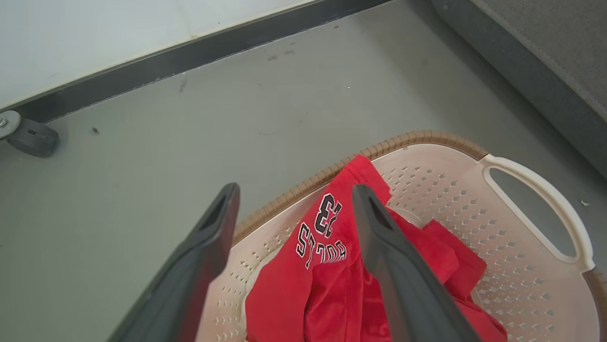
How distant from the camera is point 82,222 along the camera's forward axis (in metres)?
0.373

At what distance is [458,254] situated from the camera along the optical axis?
29.0cm

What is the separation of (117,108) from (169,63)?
0.116m

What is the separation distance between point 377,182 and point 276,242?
106 mm

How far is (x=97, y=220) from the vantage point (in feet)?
1.231

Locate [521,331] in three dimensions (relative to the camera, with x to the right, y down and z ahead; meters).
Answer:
(0.201, 0.148, 0.246)

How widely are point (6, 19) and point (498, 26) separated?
63.8cm

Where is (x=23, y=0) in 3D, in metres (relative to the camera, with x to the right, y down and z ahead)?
(-0.337, -0.207, 0.311)

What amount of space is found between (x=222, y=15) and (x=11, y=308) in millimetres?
509

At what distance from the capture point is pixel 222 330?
23.5 centimetres

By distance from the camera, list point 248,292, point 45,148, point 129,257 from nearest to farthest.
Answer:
1. point 248,292
2. point 129,257
3. point 45,148

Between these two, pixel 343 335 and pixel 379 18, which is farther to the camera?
pixel 379 18

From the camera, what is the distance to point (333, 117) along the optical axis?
1.487 ft

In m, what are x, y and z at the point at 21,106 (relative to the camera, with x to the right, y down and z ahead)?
(-0.438, -0.101, 0.405)

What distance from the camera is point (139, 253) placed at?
0.356 metres

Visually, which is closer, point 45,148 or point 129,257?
point 129,257

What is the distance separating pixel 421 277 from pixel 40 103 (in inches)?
22.78

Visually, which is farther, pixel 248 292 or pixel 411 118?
pixel 411 118

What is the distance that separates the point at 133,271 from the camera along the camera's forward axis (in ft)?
1.134

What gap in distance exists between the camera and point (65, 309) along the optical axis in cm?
32.3

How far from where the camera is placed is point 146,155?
421 mm

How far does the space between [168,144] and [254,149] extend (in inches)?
5.36

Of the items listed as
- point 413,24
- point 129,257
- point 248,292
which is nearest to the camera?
point 248,292
